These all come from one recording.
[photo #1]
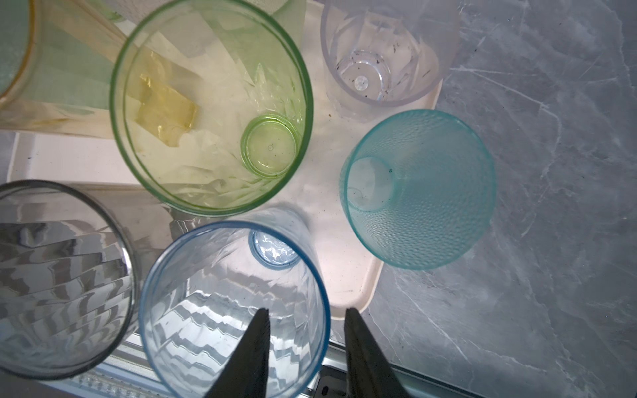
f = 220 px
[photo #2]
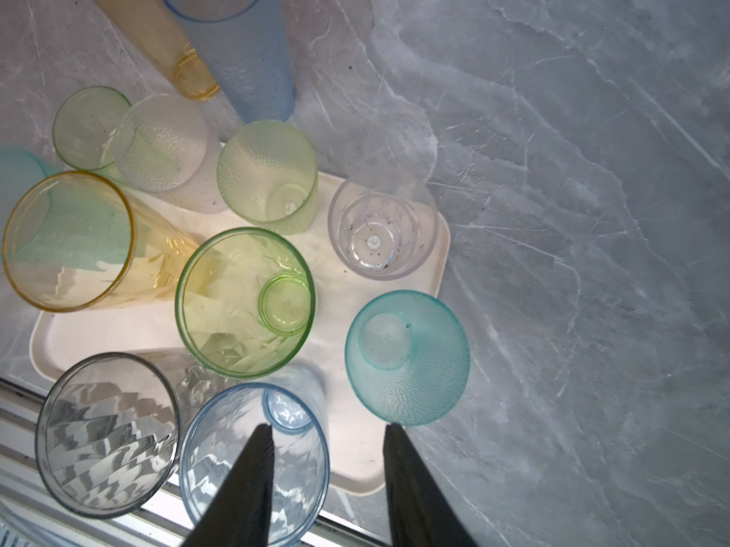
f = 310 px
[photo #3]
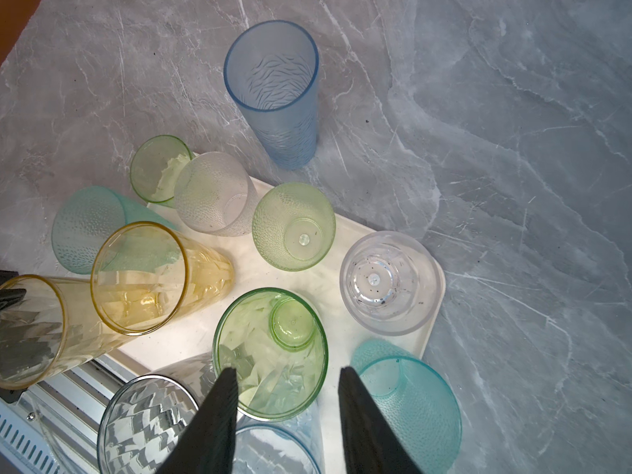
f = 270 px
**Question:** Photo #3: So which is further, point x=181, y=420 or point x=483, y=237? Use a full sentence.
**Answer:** In terms of distance to the camera, between point x=181, y=420 and point x=483, y=237 the larger belongs to point x=483, y=237.

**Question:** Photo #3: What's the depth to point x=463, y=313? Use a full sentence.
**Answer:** The distance between the lens and point x=463, y=313 is 32.1cm.

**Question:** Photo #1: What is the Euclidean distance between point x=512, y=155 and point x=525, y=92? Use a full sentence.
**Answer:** The real-world distance between point x=512, y=155 and point x=525, y=92 is approximately 6.0cm.

